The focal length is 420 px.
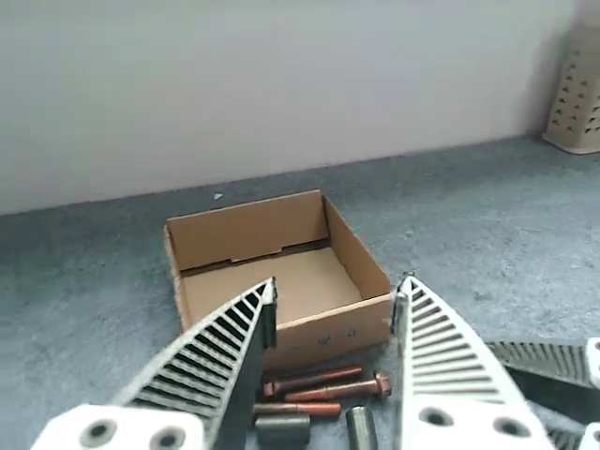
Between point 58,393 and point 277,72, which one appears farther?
point 277,72

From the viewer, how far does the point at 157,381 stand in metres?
0.09

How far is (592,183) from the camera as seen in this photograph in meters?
0.53

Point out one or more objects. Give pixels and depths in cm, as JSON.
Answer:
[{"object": "pale wall", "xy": [281, 84], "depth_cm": 48.6}, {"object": "perforated beige holder", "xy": [575, 94], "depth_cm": 56.7}, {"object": "loose bolts", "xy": [334, 391], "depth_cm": 29.1}]

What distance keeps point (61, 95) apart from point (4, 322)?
0.732ft

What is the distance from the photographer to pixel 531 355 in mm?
171

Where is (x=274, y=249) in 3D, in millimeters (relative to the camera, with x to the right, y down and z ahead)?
(-25, 24, 410)

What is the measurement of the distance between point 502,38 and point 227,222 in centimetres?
42.5

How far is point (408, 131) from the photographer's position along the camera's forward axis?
57.6cm

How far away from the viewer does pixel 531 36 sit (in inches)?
21.55

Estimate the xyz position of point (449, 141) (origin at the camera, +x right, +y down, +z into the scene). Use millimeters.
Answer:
(214, -119, 607)

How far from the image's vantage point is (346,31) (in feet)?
1.55

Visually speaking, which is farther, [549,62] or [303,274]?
[549,62]

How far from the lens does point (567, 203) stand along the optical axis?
0.49 meters

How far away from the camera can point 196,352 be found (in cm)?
9.8

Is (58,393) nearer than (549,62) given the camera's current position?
Yes

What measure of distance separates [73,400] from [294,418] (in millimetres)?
156

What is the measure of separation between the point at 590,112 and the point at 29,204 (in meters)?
0.70
